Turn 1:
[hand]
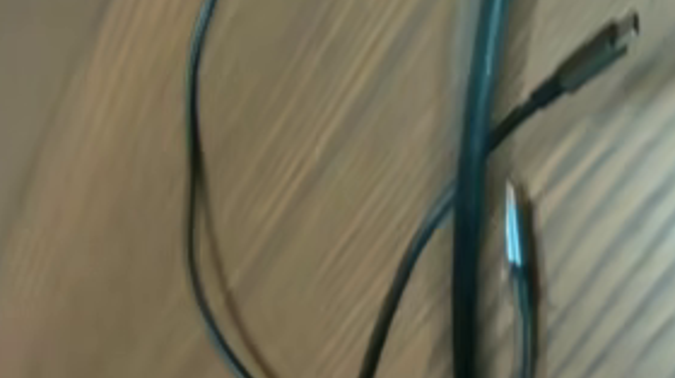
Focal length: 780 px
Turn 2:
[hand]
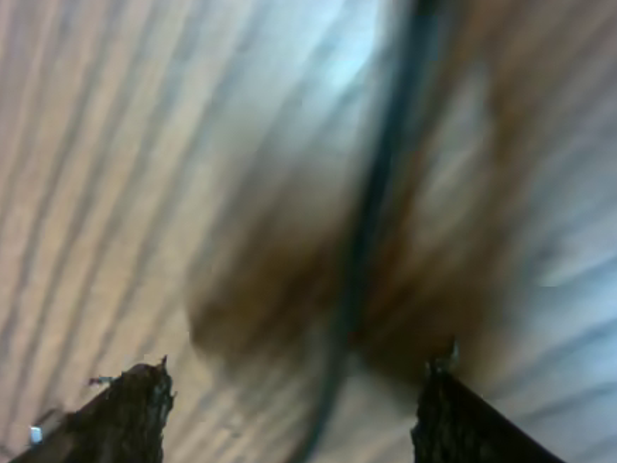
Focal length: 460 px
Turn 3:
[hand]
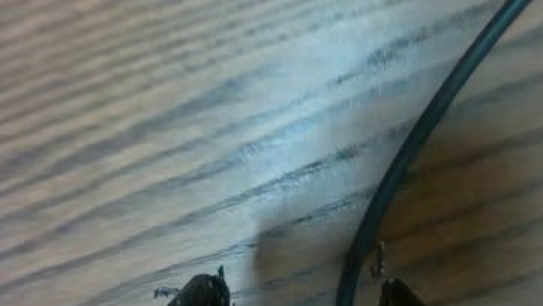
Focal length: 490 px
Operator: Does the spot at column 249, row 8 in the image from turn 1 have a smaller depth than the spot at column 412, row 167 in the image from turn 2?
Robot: no
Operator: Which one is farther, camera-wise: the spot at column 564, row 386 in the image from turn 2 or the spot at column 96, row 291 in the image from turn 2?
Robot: the spot at column 96, row 291 in the image from turn 2
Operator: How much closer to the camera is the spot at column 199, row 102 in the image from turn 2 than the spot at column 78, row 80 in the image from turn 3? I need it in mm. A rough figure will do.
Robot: 50 mm
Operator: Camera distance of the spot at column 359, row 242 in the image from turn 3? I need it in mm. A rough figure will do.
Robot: 118 mm
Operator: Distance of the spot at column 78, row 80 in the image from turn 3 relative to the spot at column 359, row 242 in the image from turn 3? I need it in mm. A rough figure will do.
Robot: 85 mm
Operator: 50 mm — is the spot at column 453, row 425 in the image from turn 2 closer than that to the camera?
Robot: no
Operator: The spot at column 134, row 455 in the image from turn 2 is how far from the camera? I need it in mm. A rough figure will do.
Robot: 77 mm
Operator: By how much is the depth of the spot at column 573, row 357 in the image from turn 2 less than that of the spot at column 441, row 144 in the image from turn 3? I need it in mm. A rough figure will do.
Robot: 29 mm
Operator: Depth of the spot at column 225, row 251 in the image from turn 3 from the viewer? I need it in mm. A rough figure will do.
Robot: 126 mm
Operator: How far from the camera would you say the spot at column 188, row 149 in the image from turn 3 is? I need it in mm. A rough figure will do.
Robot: 127 mm
